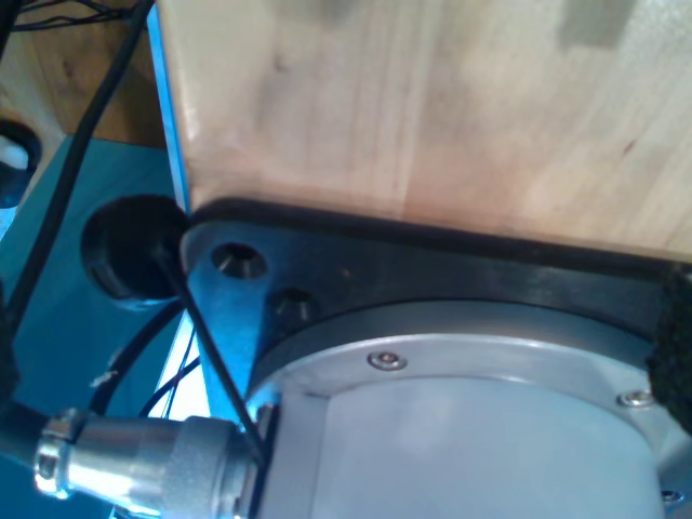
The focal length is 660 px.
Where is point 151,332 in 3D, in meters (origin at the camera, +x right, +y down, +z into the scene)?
(-0.062, 0.022, 0.213)

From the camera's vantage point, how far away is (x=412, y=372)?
0.464ft

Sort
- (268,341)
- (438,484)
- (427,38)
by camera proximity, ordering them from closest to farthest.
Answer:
(427,38), (438,484), (268,341)

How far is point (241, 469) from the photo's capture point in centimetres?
14.4

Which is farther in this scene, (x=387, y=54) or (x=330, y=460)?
(x=330, y=460)

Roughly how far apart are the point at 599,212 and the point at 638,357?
0.111 feet

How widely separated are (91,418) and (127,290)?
0.042m

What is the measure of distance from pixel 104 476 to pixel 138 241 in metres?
0.054

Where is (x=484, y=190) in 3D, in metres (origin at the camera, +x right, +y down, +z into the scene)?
(0.025, -0.013, 0.118)

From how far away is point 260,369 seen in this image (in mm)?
153

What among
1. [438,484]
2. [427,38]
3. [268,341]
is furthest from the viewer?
[268,341]

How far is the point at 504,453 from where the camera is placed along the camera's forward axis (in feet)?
0.417

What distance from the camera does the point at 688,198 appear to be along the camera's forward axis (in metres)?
0.114

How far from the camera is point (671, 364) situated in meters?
0.126

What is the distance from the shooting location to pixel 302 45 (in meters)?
0.101

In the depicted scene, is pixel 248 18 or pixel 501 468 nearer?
pixel 248 18

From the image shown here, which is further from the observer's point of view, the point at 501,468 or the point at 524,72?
the point at 501,468

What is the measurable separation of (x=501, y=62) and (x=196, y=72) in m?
0.048

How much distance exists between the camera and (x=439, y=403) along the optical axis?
13.5 cm

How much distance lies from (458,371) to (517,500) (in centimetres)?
2.8

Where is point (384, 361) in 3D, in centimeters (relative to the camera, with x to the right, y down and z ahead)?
(0.9, 2.1, 14.3)

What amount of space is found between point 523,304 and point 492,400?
0.068ft

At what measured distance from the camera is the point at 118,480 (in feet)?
0.481
